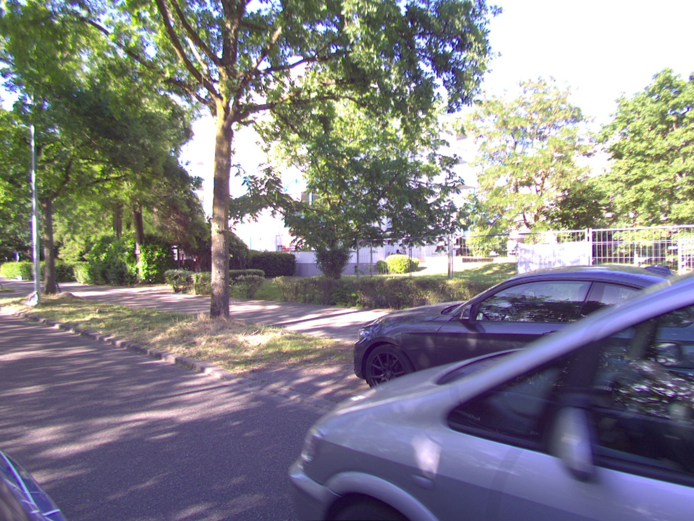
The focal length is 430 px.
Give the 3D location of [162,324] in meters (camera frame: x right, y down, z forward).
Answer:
(-4.43, 1.49, 10.55)

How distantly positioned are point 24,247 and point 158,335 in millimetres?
80114

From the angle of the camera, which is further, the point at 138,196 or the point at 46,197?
the point at 138,196

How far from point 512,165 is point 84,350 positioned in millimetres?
27858

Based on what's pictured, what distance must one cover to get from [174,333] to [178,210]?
16.1m

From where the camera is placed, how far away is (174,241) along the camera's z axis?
27.1 metres

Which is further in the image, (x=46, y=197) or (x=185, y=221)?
(x=185, y=221)

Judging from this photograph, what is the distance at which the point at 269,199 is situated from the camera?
661 inches

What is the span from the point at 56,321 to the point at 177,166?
11.0m

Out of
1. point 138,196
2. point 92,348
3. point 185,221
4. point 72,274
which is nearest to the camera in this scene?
point 92,348

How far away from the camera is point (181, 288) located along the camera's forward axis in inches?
832

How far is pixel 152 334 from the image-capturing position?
29.6ft

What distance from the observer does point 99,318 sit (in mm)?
12195

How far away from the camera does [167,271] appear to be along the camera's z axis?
82.8ft

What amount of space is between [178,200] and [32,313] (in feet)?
35.4

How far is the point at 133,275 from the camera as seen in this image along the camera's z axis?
81.3 feet

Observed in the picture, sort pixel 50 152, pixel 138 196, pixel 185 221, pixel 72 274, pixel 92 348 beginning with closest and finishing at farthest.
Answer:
pixel 92 348, pixel 50 152, pixel 138 196, pixel 185 221, pixel 72 274

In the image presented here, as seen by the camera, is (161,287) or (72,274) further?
(72,274)

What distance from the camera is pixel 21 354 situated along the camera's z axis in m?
7.87

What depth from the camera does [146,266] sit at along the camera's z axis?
966 inches

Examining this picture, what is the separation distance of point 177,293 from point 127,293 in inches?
117

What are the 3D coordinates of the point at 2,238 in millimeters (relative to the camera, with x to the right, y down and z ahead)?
(-50867, -3244, 65555)

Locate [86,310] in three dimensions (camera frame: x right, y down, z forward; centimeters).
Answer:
(-854, 159, 1444)
